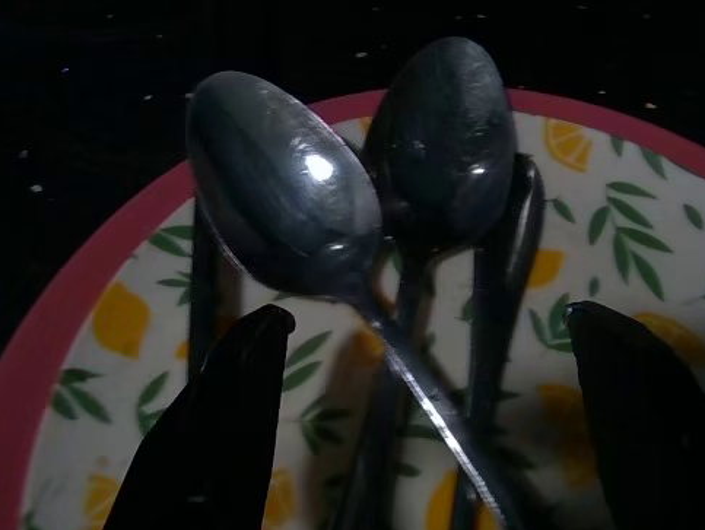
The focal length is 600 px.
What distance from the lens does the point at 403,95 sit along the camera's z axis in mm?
166

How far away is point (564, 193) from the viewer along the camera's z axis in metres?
0.166

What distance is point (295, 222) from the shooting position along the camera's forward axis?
141mm

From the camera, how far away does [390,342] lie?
139 millimetres

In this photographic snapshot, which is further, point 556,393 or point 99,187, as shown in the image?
point 99,187

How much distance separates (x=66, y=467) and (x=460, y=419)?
0.276 feet

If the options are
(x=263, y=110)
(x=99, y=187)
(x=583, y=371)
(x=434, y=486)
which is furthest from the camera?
(x=99, y=187)

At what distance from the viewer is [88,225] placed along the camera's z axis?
0.180 meters

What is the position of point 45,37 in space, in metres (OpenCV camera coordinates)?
(-0.123, -0.091, 0.238)

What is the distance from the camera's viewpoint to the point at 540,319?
0.490 feet

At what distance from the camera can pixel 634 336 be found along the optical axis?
91 mm

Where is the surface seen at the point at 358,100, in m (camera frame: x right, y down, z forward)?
(0.002, -0.054, 0.191)

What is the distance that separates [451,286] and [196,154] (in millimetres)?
74

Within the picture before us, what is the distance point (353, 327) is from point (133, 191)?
3.49 inches

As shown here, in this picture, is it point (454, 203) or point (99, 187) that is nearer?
point (454, 203)

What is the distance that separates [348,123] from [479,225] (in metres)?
0.058

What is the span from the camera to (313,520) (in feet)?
0.410

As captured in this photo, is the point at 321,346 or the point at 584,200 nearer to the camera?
the point at 321,346

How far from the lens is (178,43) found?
0.233 meters

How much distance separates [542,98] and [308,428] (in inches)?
4.79

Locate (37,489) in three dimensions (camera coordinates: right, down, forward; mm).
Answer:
(-64, 46, 125)

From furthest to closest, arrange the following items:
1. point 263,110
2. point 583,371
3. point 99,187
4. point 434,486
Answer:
point 99,187, point 263,110, point 434,486, point 583,371

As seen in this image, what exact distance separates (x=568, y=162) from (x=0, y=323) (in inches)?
6.46
